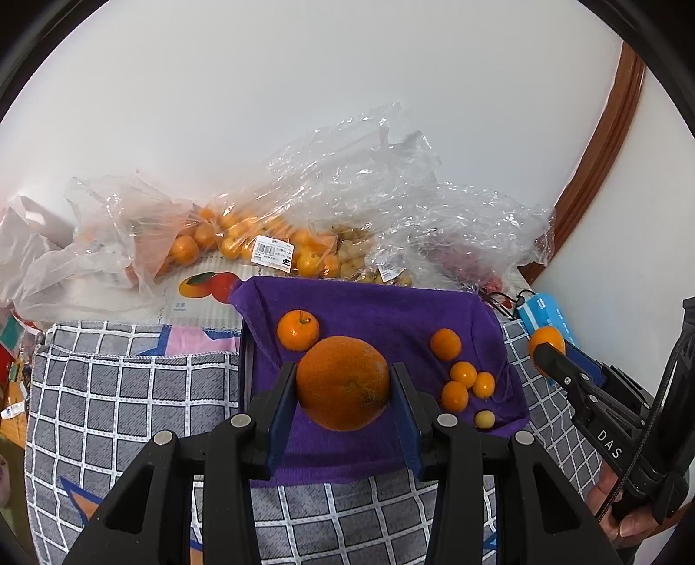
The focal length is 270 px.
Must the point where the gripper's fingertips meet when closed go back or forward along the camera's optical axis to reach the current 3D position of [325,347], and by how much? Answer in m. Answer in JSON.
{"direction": "back", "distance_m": 0.021}

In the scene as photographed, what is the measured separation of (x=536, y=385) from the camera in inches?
12.65

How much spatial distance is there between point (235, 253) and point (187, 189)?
138mm

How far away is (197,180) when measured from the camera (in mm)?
323

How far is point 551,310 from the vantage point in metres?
0.356

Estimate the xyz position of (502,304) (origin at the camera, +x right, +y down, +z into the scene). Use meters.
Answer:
(0.288, 0.005, 0.421)

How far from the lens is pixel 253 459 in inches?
2.57

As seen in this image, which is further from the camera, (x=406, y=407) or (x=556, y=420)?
(x=556, y=420)

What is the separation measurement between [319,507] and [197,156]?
44.2 cm

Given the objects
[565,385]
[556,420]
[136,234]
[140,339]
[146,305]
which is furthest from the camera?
[556,420]

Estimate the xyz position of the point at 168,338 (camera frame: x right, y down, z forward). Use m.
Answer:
(-0.187, 0.040, 0.243)

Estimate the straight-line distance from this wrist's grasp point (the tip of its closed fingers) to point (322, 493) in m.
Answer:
0.151

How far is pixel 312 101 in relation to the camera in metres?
0.277

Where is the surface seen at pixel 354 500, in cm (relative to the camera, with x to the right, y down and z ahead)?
(1.1, 18.1, 19.6)

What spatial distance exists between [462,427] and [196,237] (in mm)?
365

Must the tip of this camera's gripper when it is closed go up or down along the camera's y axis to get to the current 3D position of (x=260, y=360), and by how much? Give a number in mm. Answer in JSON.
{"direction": "down", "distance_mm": 23}

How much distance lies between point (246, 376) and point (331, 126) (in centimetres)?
26.9

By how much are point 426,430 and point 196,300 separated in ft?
0.966

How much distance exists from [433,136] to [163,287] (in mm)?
439

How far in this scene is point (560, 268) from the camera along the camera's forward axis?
0.518 meters

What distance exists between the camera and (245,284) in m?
0.275

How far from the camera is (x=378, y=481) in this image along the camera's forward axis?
0.211m

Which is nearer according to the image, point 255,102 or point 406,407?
point 406,407

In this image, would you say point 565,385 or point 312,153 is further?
point 312,153

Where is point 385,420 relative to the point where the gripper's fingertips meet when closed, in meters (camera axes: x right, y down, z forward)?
(0.044, 0.085, 0.121)

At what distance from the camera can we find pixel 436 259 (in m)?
0.357

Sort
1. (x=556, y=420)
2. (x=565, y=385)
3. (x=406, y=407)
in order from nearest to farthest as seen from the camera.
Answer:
1. (x=406, y=407)
2. (x=565, y=385)
3. (x=556, y=420)
